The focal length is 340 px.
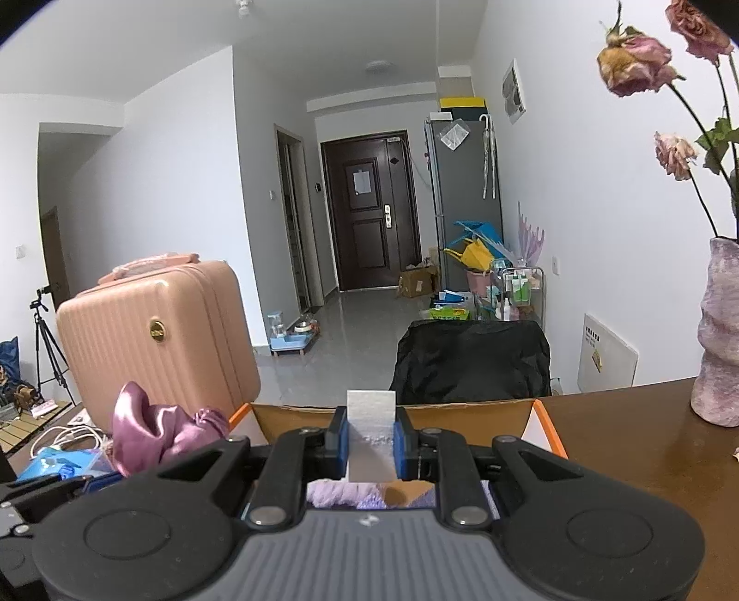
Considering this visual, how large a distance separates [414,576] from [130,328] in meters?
0.42

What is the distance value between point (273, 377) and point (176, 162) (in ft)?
6.59

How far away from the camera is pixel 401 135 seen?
392.8 cm

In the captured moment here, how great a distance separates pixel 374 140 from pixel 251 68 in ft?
6.92

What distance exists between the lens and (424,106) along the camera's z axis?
370.4cm

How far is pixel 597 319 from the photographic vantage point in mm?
1098

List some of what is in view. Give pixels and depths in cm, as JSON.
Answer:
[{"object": "tall grey fridge", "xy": [467, 194], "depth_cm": 255.8}, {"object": "small white foam-like block", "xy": [372, 435], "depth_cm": 12.2}, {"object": "brown wooden table", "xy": [624, 444], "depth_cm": 30.8}]

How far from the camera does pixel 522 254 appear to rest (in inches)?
81.73

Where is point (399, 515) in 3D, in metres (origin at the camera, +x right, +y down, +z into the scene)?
(0.005, 0.033, 0.057)

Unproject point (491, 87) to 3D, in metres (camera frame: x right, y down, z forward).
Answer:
(0.920, -1.874, 1.999)

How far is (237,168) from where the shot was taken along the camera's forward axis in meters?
2.29

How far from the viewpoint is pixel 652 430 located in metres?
0.31

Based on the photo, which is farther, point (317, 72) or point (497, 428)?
point (317, 72)

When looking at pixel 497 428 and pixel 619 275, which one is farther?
pixel 619 275

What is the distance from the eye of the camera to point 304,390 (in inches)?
89.02

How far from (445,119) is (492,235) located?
1.09 meters

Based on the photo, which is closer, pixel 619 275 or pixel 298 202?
pixel 619 275

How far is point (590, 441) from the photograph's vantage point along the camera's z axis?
13.06 inches
